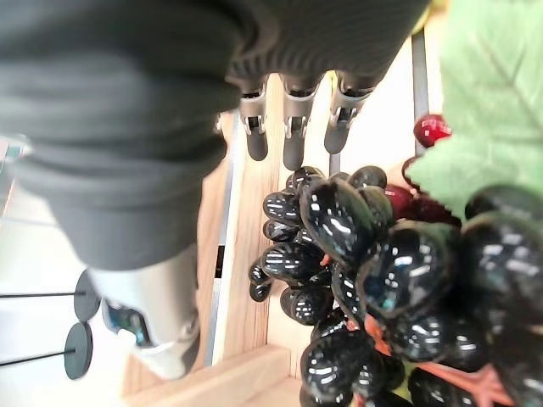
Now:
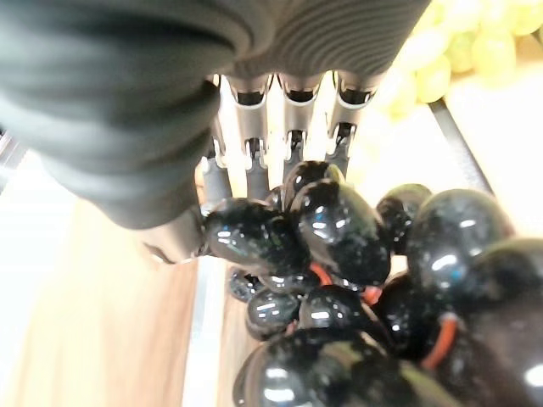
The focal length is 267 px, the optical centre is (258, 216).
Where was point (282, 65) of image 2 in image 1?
on the gripper
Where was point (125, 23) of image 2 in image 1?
on the gripper
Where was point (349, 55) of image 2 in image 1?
on the gripper
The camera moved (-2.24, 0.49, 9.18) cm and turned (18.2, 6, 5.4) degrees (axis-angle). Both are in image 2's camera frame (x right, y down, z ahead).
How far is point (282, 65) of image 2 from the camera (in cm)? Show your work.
Match in image 1: it moves with the camera, so can't triangulate
Depth ≈ 7.9 cm
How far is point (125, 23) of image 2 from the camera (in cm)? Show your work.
Match in image 1: it moves with the camera, so can't triangulate
Depth ≈ 3.8 cm
